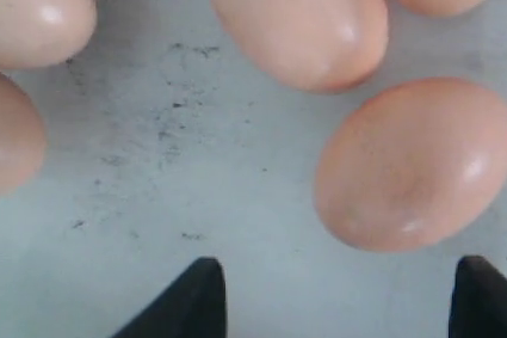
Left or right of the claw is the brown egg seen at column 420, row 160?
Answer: Right
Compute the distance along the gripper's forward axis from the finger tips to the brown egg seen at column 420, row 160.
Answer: 2.7cm
